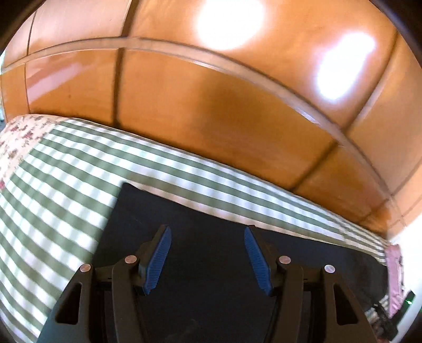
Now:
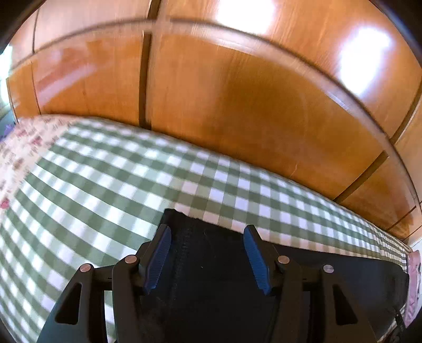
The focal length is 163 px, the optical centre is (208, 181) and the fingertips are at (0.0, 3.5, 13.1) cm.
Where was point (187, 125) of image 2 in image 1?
[153, 125]
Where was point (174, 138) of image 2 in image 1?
[141, 136]
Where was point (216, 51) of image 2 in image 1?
[183, 67]
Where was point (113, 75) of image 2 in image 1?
[91, 81]
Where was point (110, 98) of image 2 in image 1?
[88, 100]
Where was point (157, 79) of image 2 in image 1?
[127, 87]
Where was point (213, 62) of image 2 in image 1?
[181, 75]
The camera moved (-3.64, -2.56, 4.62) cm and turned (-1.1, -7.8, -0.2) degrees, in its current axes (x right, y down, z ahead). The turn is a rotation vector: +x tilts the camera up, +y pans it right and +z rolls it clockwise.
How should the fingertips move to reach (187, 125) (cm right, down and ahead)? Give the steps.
Same point in image 1: (153, 125)
Lens distortion: too large to triangulate
Depth ≈ 22.0 cm
Right of the camera ≈ -2.9 cm
Down from the camera ≈ -7.9 cm
Offset = (right, down, depth) - fingertips = (-2.9, -7.9, 22.0) - (0.0, 3.5, 13.1) = (-2.9, -11.4, 8.9) cm
Would closing now pinch that exact spot? no
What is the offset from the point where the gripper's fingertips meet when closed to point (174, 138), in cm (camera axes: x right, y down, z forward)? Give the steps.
Same point in image 1: (141, 136)
Lens distortion: too large to triangulate
Depth ≈ 23.1 cm
Right of the camera ≈ -4.9 cm
Down from the camera ≈ -6.3 cm
Offset = (right, down, depth) - fingertips = (-4.9, -6.3, 23.1) - (0.0, 3.5, 13.1) = (-4.9, -9.8, 10.0) cm
Would closing now pinch that exact spot? no
